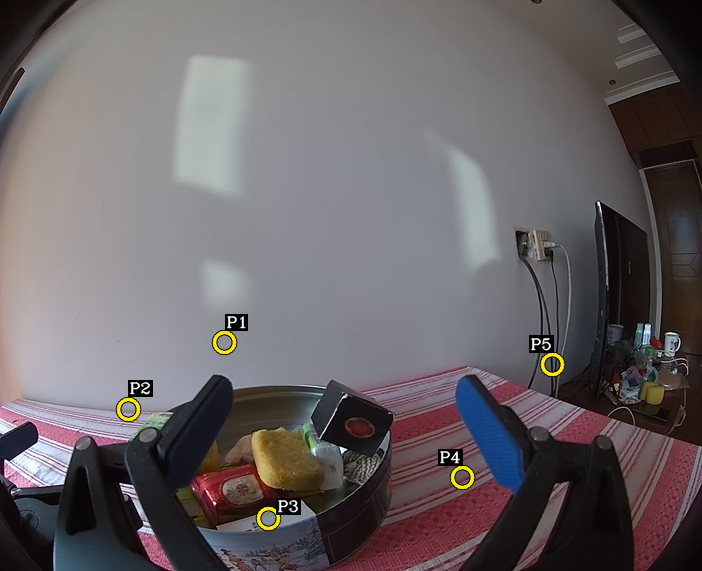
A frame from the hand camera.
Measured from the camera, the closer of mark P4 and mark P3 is mark P3.
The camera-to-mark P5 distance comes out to 59.8 cm.
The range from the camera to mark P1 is 43.1 cm.
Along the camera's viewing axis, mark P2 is 38.1 cm out.
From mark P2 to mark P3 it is 44.8 cm.
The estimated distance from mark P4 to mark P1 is 40.7 cm.
